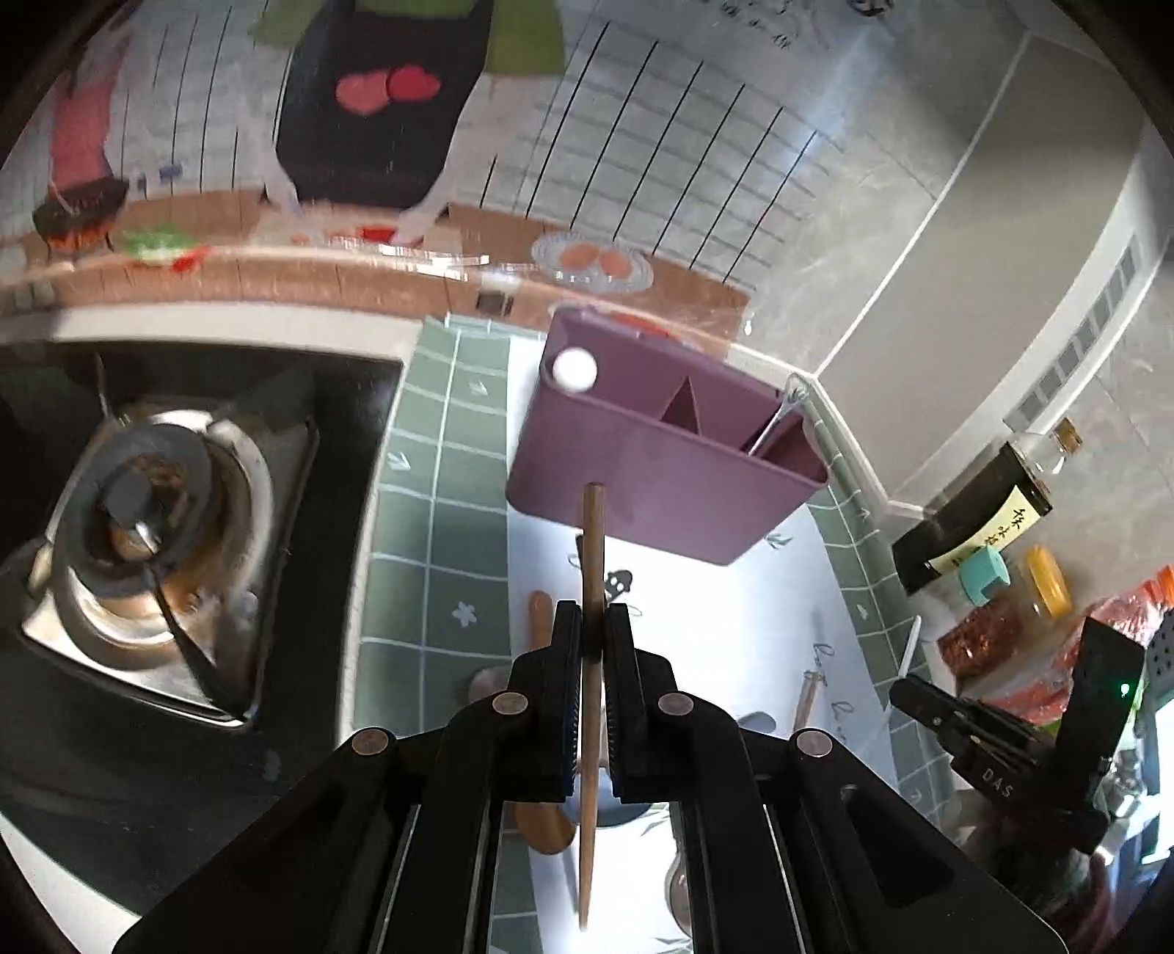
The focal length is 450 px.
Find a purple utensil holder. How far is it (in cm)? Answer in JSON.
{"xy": [682, 409], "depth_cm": 28.5}
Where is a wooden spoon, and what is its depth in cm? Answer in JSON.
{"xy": [544, 826], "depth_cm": 17.3}
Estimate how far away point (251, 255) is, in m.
0.286
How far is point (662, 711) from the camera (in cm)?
8.1
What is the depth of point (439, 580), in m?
0.239
